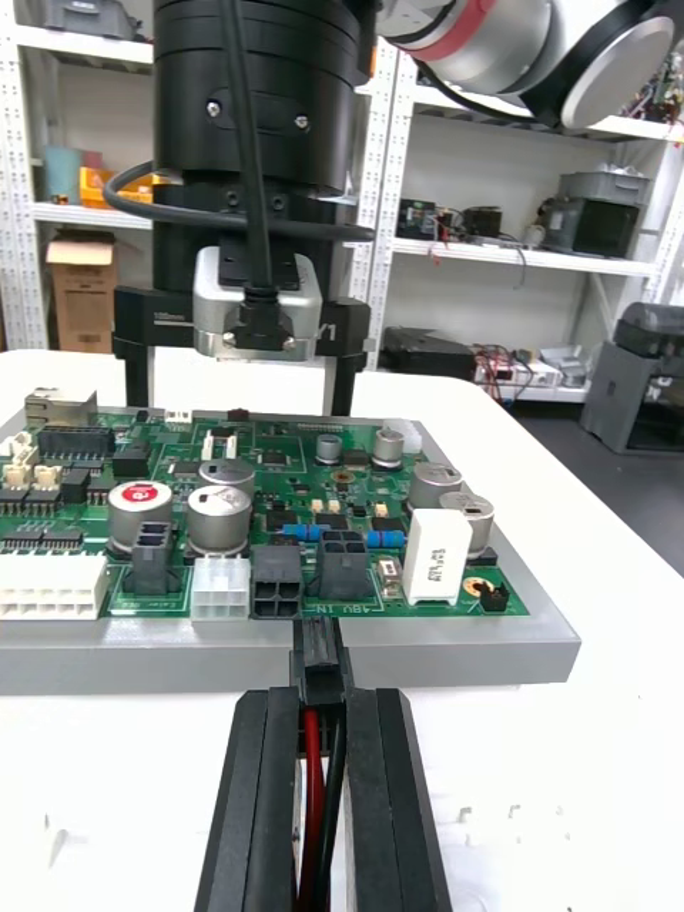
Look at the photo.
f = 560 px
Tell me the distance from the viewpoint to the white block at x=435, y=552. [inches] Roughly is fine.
The camera is 6 inches from the white block at x=435, y=552.
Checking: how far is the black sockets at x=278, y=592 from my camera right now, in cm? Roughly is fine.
Around 14 centimeters.
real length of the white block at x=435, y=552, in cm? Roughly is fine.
Around 3 centimeters long.
